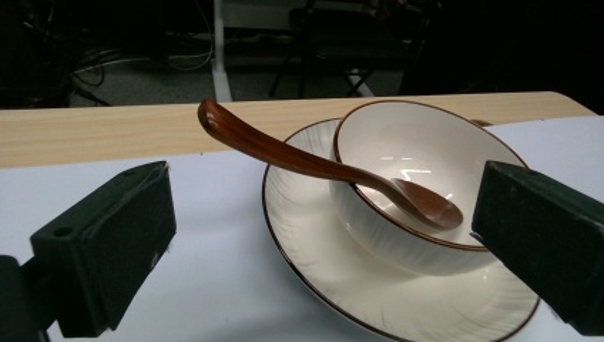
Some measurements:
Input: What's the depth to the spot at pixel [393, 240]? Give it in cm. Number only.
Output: 14.2
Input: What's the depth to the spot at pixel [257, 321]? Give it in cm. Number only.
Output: 16.5
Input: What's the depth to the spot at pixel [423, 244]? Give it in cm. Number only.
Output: 13.5
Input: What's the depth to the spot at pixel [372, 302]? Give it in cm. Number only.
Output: 17.4
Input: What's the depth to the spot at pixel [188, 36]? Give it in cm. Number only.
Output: 165.7
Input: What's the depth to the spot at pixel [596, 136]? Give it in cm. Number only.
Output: 37.6
